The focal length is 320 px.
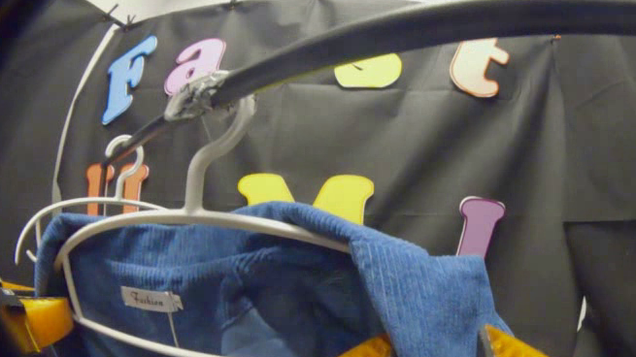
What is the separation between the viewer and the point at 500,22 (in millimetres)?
61

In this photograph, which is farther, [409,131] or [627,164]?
[409,131]

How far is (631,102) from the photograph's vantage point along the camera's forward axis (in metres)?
0.399

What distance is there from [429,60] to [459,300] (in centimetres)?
81.0

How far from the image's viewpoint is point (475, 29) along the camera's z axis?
0.219ft

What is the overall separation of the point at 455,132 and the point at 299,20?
609mm

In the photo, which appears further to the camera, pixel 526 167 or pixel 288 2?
pixel 288 2

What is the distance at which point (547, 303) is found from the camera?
1.830ft

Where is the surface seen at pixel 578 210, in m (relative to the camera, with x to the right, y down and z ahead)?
(0.628, 0.081, 0.557)

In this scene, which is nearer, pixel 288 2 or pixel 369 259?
pixel 369 259

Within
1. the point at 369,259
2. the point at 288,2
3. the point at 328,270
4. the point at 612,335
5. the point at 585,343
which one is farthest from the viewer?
the point at 288,2

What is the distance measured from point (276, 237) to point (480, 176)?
65.7cm

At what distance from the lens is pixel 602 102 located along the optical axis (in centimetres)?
50.2

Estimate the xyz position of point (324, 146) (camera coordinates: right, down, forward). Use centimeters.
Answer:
(1.4, -8.8, 74.8)

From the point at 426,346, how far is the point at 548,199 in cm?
76.5

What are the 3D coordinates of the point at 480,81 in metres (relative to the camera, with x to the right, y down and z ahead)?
(0.410, -0.315, 0.719)

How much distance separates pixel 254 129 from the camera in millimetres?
794

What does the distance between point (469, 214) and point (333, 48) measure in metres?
0.685

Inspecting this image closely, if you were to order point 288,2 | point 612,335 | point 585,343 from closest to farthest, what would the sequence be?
1. point 612,335
2. point 585,343
3. point 288,2

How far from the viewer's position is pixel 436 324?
0.365ft

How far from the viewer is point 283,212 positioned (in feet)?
0.517

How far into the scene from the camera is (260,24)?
839 millimetres

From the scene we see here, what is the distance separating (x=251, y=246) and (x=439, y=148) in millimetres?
637
